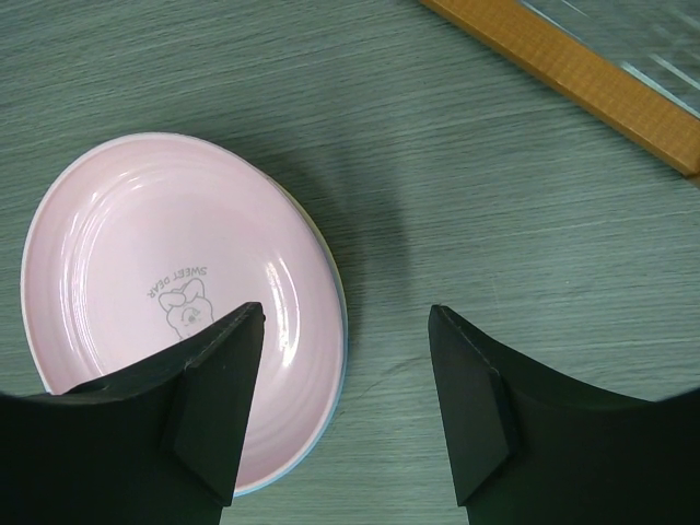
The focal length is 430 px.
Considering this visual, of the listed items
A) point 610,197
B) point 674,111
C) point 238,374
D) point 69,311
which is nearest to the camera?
point 238,374

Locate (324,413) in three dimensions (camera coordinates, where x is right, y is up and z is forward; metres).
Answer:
(-0.013, -0.074, 0.208)

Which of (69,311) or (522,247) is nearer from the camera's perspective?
(522,247)

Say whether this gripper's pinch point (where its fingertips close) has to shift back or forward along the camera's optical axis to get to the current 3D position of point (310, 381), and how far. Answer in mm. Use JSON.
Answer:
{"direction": "forward", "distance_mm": 72}

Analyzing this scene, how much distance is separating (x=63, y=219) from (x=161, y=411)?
0.709 ft

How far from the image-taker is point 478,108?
22.9cm

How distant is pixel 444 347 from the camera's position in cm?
12.6

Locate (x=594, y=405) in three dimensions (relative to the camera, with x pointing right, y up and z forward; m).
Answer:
(0.036, -0.021, 0.062)

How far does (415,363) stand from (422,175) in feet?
0.360

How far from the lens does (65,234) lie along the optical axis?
24.3 cm

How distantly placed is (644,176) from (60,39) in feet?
1.145

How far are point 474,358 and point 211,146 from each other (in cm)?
15.7

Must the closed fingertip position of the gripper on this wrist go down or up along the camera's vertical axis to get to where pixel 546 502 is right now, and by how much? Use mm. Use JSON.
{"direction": "down", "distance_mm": 19}

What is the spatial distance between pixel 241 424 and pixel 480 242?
0.544ft

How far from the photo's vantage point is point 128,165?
0.746ft

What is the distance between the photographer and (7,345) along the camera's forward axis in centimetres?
30.2

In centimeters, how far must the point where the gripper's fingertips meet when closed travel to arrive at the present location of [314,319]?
7.2

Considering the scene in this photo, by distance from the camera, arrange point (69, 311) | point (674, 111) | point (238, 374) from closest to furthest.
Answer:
point (238, 374) → point (674, 111) → point (69, 311)

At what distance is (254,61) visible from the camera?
0.246 metres

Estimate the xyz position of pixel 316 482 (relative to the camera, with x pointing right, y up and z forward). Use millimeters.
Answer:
(-23, -143, 276)

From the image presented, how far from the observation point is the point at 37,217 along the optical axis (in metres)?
0.233

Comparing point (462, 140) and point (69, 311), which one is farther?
point (69, 311)

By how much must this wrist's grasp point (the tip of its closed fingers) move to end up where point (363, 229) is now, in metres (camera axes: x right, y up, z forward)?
(0.010, 0.037, 0.099)

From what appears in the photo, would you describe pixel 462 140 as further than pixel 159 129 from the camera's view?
No

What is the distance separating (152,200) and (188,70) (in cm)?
8.3

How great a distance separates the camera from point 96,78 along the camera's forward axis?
0.864 ft

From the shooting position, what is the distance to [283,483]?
0.280 meters
